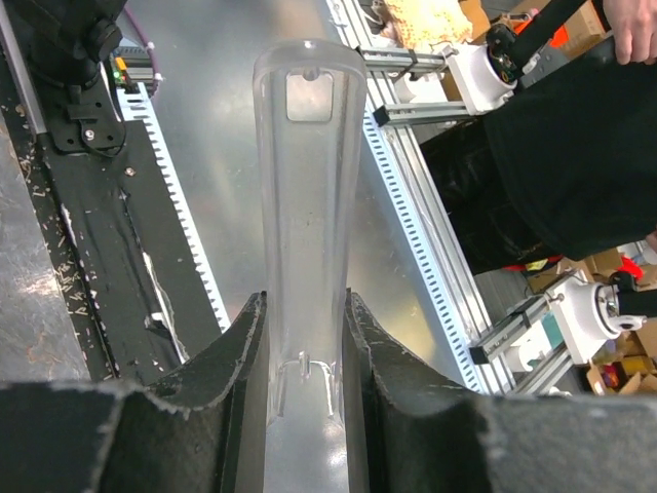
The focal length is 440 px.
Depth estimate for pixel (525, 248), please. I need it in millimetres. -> About 971 millimetres
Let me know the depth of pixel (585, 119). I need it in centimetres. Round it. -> About 83 centimetres
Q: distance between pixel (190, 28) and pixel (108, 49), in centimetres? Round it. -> About 23 centimetres
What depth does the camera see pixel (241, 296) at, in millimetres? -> About 520 millimetres
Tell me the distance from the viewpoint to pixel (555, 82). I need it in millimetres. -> About 879 millimetres
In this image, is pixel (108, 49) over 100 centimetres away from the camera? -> No
